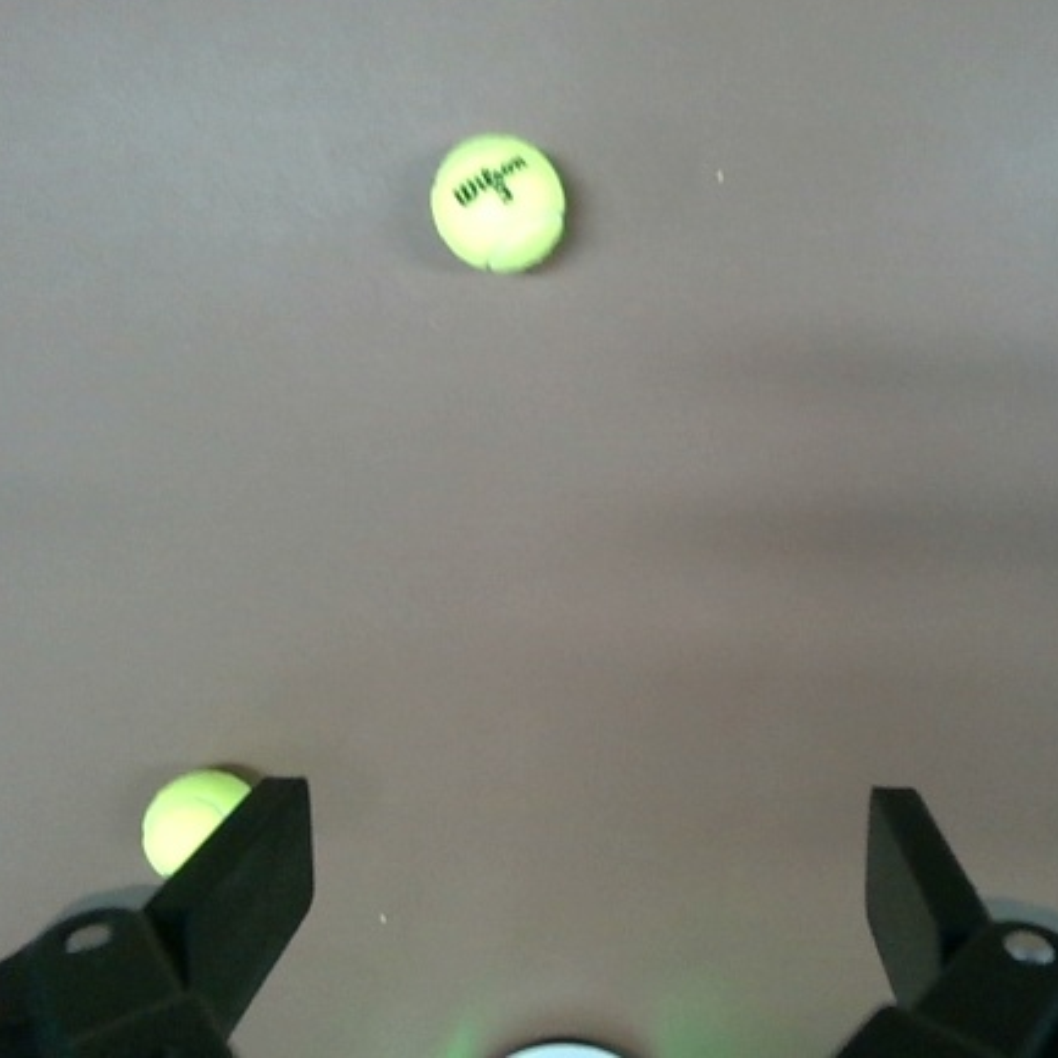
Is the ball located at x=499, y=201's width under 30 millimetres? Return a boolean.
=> false
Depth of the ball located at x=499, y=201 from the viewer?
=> 47.4 centimetres
